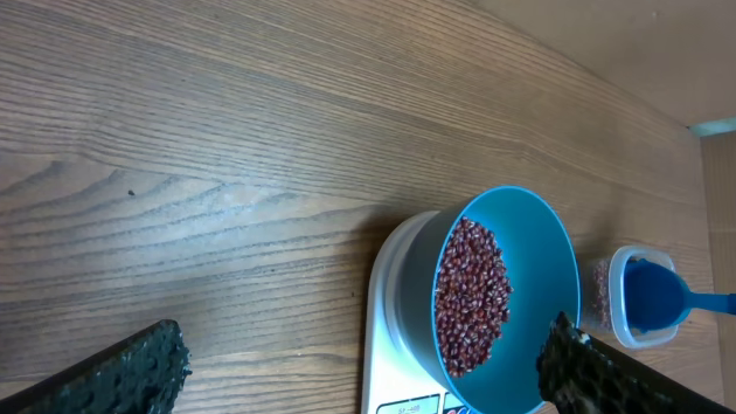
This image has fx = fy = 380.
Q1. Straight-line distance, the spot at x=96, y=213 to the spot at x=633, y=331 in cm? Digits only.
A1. 58.0

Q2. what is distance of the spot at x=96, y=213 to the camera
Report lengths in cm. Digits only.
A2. 22.9

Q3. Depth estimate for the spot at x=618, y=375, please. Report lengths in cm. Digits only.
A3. 7.0

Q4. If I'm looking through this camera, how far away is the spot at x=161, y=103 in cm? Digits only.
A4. 25.5

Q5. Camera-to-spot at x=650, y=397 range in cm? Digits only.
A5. 6.3

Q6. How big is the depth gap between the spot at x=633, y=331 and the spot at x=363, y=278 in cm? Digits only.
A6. 14.7

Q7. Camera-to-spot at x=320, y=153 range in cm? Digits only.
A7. 31.6

